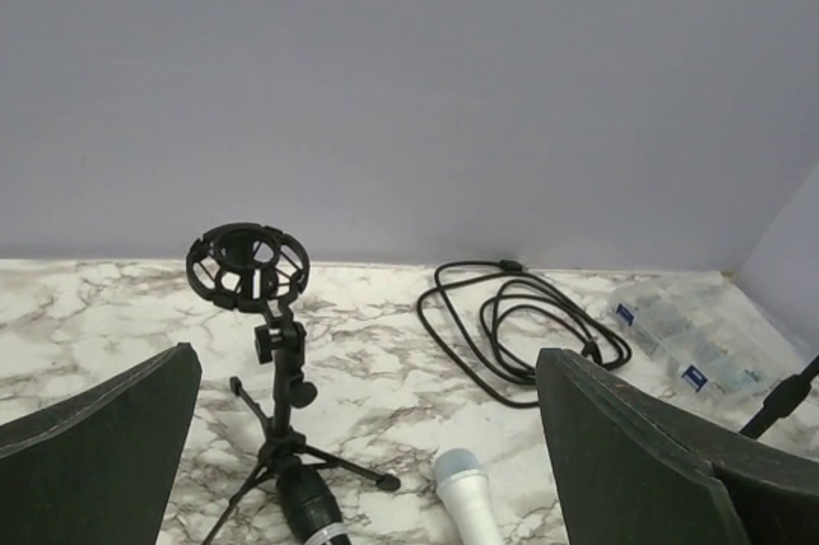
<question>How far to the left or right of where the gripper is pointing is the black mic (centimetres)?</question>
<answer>6.4cm to the left</answer>
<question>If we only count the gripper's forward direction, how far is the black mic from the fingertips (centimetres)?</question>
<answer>9.4cm</answer>
